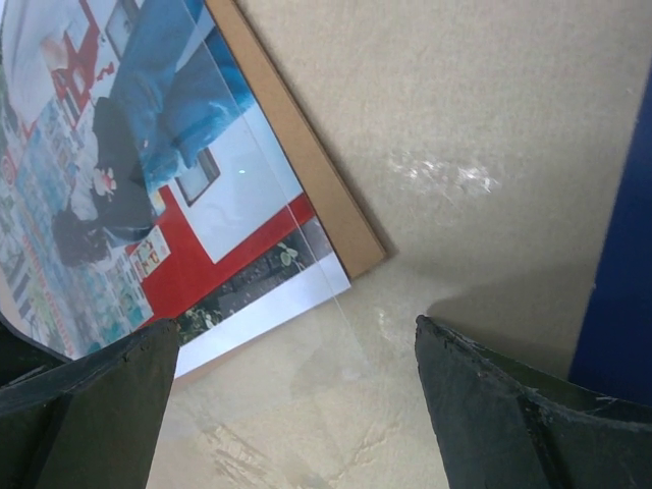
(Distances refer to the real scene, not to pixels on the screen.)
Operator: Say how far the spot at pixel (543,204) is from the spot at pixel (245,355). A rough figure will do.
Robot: 0.15 m
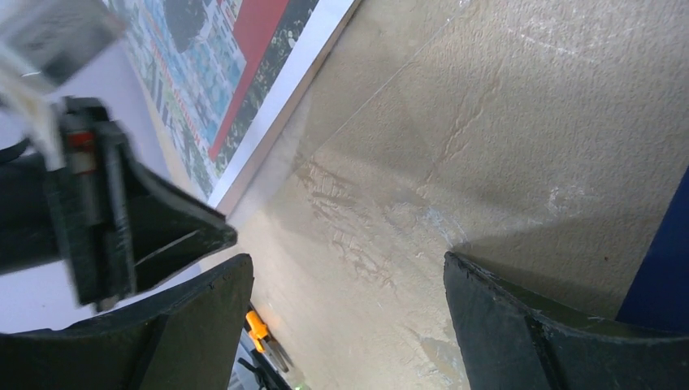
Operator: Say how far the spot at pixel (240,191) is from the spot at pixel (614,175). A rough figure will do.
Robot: 0.27 m
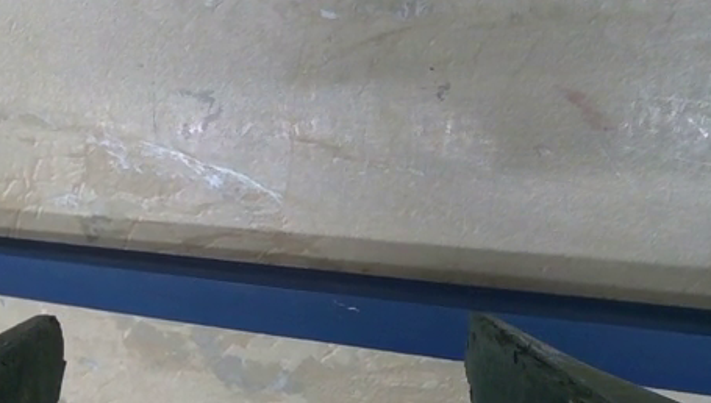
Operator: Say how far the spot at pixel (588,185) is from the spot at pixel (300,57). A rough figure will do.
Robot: 0.08 m
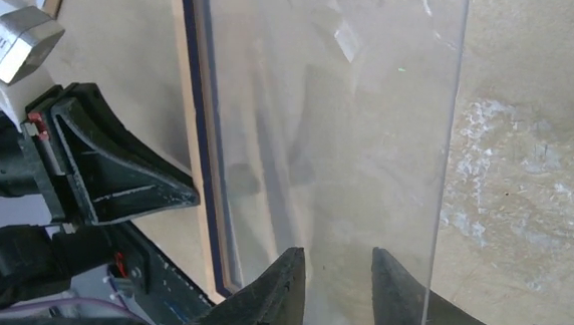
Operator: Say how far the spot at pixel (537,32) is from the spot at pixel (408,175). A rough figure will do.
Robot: 0.10 m
